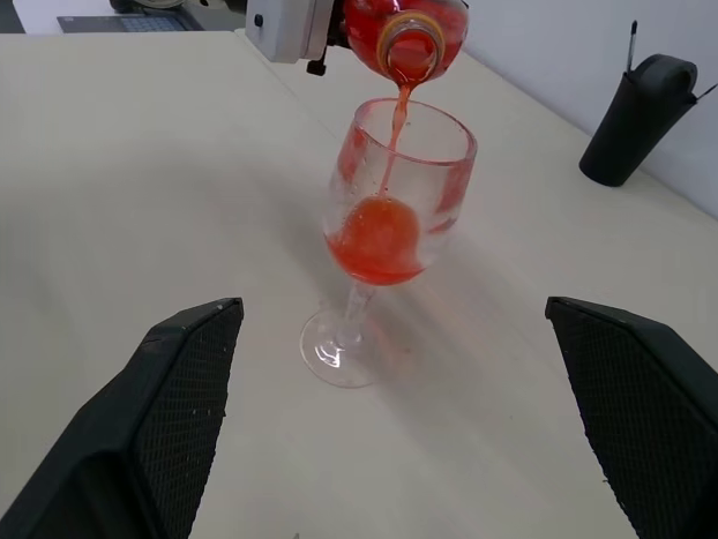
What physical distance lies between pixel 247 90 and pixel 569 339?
543 mm

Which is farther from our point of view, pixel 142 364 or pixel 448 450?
pixel 448 450

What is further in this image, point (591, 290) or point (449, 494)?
point (591, 290)

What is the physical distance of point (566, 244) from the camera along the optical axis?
46.5cm

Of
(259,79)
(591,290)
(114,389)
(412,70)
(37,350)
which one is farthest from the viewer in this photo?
(259,79)

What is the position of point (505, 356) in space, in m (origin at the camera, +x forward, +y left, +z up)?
(0.348, -0.111, -0.067)

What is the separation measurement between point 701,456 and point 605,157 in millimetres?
571

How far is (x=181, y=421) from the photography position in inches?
2.72

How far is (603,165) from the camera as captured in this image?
556mm

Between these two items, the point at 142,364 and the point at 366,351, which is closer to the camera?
the point at 142,364

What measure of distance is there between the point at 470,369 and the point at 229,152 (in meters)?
0.309

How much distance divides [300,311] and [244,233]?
91mm

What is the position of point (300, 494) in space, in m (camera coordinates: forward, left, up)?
(0.247, 0.032, -0.124)

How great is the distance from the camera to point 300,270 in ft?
1.189

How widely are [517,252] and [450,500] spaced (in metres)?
0.252

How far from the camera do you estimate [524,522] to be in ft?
0.860

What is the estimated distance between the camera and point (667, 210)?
1.827 ft

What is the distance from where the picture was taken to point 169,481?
0.065 metres

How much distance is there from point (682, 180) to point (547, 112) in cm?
20.6

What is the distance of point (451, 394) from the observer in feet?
1.029

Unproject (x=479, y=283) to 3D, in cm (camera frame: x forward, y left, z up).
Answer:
(39.7, -10.4, -1.3)

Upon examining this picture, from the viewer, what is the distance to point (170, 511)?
0.215ft

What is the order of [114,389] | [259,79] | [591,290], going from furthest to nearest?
[259,79]
[591,290]
[114,389]
